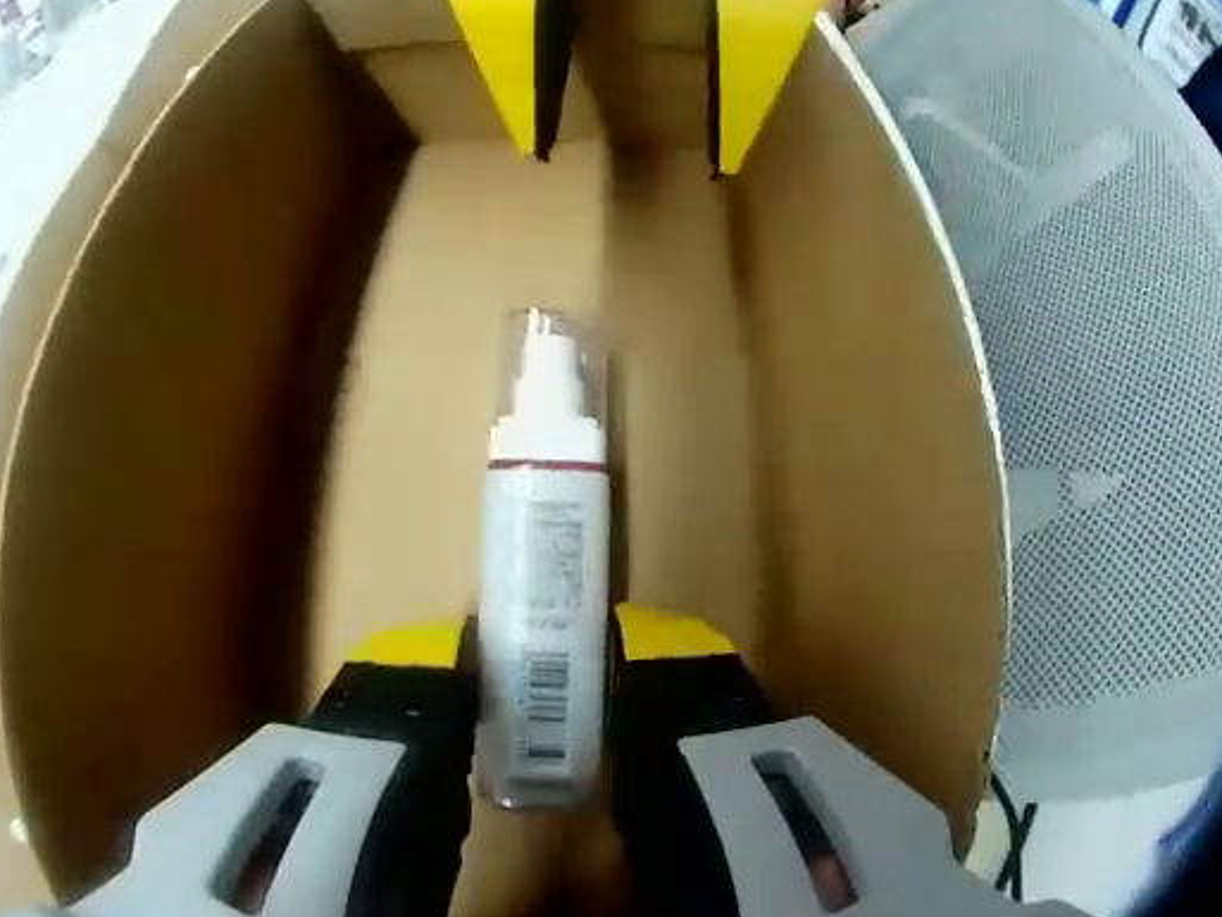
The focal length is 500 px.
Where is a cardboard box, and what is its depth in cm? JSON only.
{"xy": [246, 470], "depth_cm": 12.3}
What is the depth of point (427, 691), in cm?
7.2
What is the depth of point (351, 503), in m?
0.134
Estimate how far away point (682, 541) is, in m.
0.128
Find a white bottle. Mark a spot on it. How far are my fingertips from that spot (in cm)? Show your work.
Where the fingertips would meet: at (533, 583), depth ≈ 12.4 cm
White bottle: at (541, 613), depth ≈ 9.7 cm
Ahead = object depth - fingertip depth = 9.7 - 12.4 = -2.7 cm
Right of the fingertips ≈ 0.2 cm
Down from the fingertips ≈ -0.4 cm
Total distance = √(ahead² + right² + down²) = √((-2.7)² + 0.2² + (-0.4)²) = 2.7 cm
